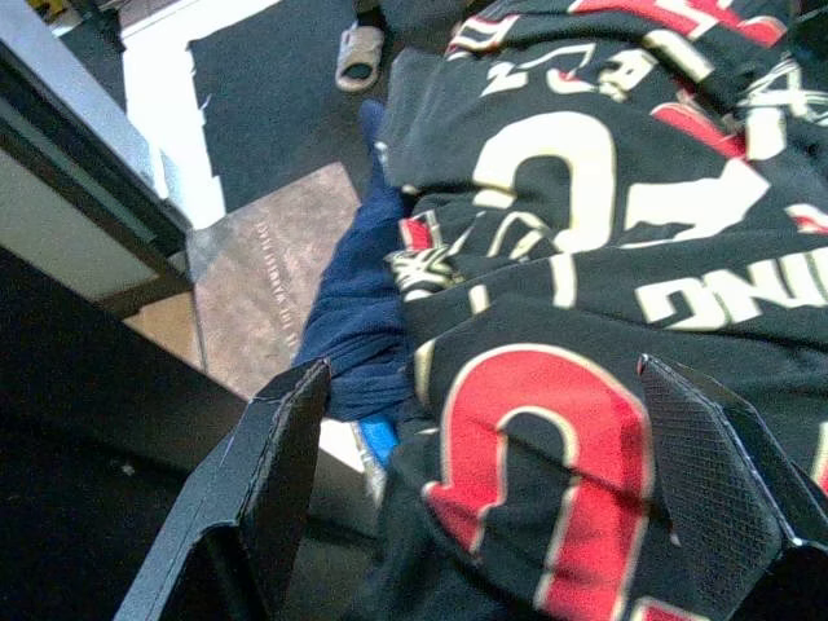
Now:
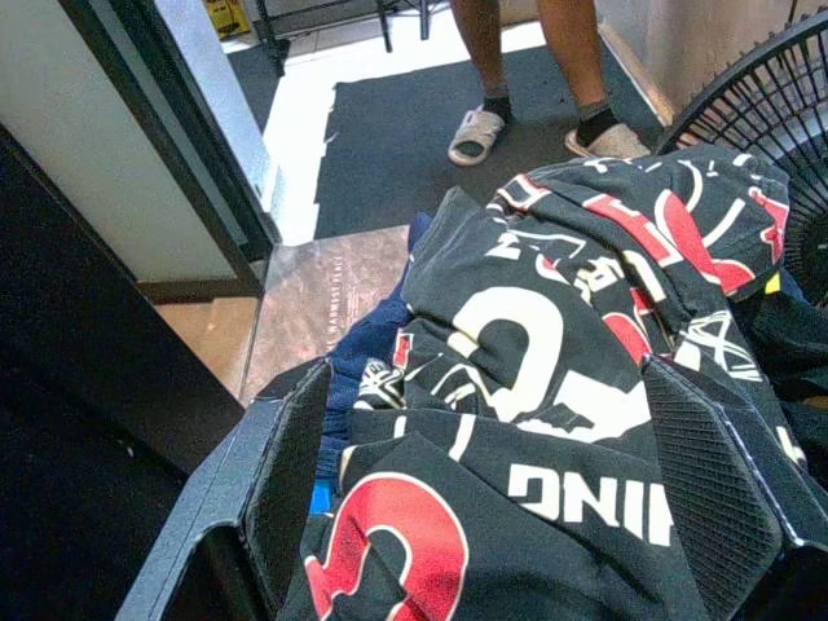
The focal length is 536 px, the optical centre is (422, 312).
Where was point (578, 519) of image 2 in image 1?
[754, 313]
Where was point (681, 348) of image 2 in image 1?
[751, 118]
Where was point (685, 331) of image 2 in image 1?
[745, 100]
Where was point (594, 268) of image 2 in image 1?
[619, 65]
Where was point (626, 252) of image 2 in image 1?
[651, 35]
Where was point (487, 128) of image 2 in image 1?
[369, 45]
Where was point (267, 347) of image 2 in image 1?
[218, 338]
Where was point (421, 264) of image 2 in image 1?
[399, 142]
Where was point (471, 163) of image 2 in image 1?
[364, 87]
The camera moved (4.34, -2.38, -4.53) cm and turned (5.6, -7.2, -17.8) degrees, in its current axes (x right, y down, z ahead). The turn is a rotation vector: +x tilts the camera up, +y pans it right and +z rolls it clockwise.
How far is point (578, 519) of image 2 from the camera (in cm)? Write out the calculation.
Match in image 1: (754, 313)
Lens distortion: small
Corrected for the turn = (754, 313) rotated by (-5.6, 7.2, 17.8) degrees = (834, 491)
Disparity in x = 834 - 578 = 256 px
Pixels from centre = 834 - 422 = 412 px
Depth = (focal length * move right - pixels from centre * move ahead) / disparity = (536 * 4.34 - 412 * (-4.53)) / 256 = (2326.24 - (-1866.36)) / 256 = 4192.6 / 256 = 16.4 cm
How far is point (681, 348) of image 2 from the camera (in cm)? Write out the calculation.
Match in image 1: (751, 118)
Lens distortion: small
Corrected for the turn = (751, 118) rotated by (-5.6, 7.2, 17.8) degrees = (883, 286)
Disparity in x = 883 - 681 = 202 px
Pixels from centre = 883 - 422 = 461 px
Depth = (focal length * move right - pixels from centre * move ahead) / disparity = (536 * 4.34 - 461 * (-4.53)) / 202 = (2326.24 - (-2088.33)) / 202 = 4414.57 / 202 = 21.9 cm
